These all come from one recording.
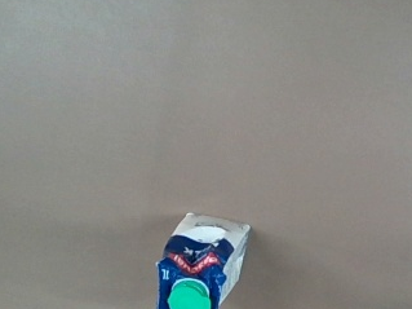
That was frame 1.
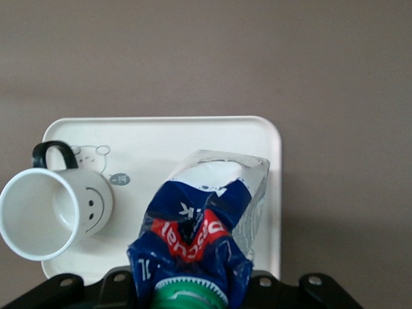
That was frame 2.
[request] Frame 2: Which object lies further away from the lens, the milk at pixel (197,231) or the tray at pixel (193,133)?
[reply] The tray.
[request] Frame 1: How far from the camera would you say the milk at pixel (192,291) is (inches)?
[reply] 15.6 in.
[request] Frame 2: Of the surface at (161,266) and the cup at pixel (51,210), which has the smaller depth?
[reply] The surface at (161,266).
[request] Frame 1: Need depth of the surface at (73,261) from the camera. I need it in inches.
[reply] 24.4 in.
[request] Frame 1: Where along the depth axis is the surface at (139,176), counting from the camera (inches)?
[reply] 23.5 in.
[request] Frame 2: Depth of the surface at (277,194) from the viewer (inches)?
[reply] 13.8 in.
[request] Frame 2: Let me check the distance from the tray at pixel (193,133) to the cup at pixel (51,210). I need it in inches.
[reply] 8.2 in.
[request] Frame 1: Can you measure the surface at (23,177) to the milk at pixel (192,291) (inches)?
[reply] 12.1 in.
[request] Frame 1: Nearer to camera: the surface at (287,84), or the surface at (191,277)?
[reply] The surface at (191,277).
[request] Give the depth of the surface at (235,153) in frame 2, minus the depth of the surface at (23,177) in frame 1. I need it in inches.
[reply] -10.5 in.
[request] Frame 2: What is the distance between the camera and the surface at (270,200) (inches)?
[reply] 13.9 in.
